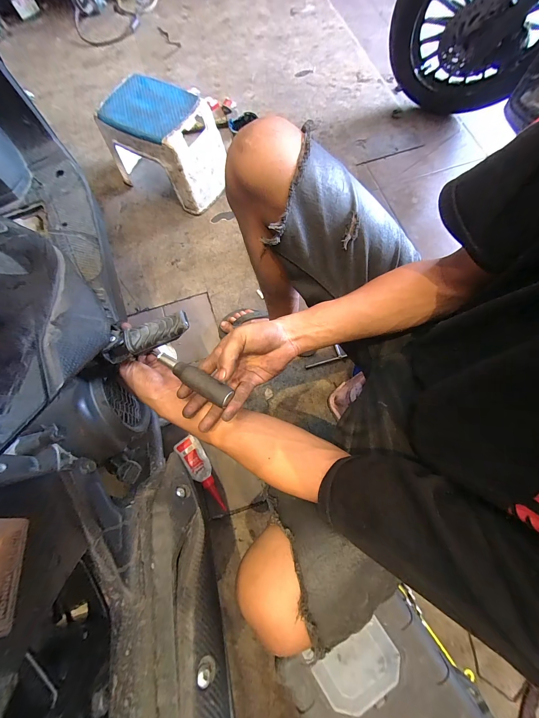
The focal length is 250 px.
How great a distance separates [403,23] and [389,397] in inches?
41.76

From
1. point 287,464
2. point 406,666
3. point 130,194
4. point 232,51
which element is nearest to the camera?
point 287,464

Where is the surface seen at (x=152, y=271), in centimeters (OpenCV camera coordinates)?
(-38.1, -28.4, 82.8)

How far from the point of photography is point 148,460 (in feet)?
1.418

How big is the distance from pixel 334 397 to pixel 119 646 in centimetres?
53.6

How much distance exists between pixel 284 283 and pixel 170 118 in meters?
0.699

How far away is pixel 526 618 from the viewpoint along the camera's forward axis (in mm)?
145

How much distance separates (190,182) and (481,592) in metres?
1.017

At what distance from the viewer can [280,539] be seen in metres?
0.293

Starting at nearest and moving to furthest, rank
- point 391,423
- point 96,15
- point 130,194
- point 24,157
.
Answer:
point 391,423, point 24,157, point 130,194, point 96,15

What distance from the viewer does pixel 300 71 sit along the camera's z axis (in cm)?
110.2

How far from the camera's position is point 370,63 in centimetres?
104.8

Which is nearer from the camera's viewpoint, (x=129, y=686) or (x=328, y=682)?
(x=129, y=686)

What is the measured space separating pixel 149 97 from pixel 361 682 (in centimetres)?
140.2

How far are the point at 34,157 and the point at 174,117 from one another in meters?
0.390

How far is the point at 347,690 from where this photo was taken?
37.7cm

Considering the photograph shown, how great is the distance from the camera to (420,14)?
2.260 feet

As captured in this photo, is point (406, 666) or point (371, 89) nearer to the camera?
point (406, 666)

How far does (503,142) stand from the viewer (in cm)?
85.0

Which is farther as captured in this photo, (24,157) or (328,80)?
(328,80)

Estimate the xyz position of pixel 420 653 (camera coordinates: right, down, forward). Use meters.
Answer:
(0.226, 0.442, 0.382)

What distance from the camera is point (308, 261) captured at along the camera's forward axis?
13.51 inches

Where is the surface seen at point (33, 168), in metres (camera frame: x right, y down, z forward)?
(-0.527, -0.424, 0.569)
